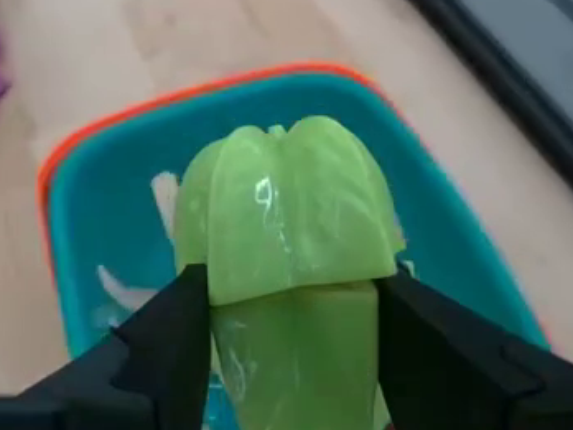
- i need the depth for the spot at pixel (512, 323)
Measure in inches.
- 8.2 in
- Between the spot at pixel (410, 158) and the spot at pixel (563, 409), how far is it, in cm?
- 19.1 cm
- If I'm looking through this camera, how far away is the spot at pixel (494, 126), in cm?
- 36.8 cm
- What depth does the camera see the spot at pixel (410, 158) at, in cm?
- 23.9 cm
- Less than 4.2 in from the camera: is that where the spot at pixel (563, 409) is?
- Yep
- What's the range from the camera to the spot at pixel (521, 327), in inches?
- 8.1 in
